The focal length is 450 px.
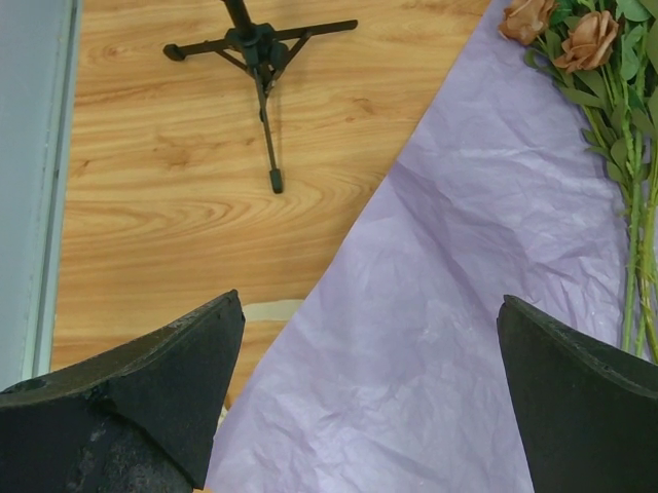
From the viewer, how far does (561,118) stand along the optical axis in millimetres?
392

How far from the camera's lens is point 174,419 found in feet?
0.330

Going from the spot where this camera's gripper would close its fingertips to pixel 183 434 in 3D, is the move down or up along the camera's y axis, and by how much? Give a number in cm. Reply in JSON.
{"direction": "down", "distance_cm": 2.5}

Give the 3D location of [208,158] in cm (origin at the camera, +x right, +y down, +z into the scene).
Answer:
(-11.2, -8.2, 43.1)

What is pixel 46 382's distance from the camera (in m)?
0.081

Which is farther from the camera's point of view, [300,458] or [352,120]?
[352,120]

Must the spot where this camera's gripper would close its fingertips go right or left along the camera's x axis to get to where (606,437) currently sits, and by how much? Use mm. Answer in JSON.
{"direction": "right", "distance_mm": 37}

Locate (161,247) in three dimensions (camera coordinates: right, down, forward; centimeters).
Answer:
(-14.8, 0.1, 41.5)

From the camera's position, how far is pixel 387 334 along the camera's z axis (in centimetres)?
31.6

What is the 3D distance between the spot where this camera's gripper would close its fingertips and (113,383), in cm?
8.6

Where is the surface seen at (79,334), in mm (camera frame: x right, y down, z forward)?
(-214, 76, 405)

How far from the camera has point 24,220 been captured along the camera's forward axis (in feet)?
1.534

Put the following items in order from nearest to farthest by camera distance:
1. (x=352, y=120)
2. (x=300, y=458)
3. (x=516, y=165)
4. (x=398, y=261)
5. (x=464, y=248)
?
(x=300, y=458) < (x=398, y=261) < (x=464, y=248) < (x=516, y=165) < (x=352, y=120)

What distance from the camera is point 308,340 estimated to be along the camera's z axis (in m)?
0.316

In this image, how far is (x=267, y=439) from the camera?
281mm

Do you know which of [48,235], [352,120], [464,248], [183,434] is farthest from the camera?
[48,235]

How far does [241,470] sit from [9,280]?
0.318 metres

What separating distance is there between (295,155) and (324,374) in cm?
20.8

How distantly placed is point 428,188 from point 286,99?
0.167m

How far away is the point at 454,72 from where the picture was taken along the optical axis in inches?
16.43

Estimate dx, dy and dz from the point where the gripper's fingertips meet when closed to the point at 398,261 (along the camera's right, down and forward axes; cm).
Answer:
(3.8, -0.8, 18.0)

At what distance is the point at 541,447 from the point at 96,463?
0.317ft

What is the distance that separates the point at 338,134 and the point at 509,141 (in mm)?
158

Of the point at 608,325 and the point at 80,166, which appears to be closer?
the point at 608,325

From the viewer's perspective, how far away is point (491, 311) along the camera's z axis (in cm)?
33.1

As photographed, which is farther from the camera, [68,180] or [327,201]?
[68,180]

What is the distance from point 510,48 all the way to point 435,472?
38.2cm
